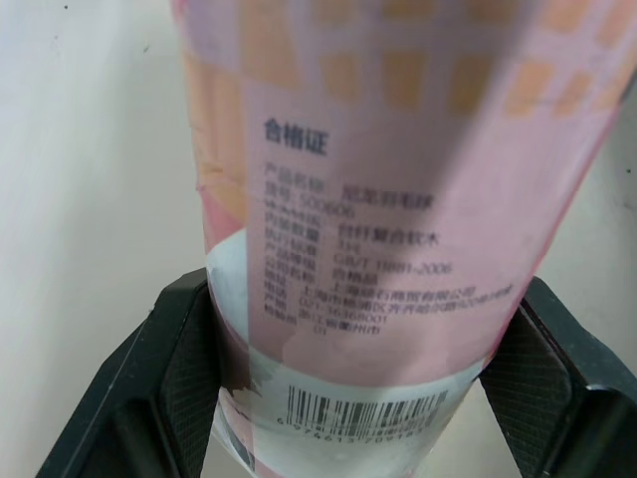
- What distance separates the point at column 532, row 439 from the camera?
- It's about 2.6 inches away.
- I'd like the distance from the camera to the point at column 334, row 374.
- The depth is 2.3 inches.
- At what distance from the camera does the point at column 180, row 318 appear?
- Around 2.6 inches.
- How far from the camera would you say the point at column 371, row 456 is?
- It's 2.7 inches away.
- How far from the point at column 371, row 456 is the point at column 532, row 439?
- roughly 1.1 inches
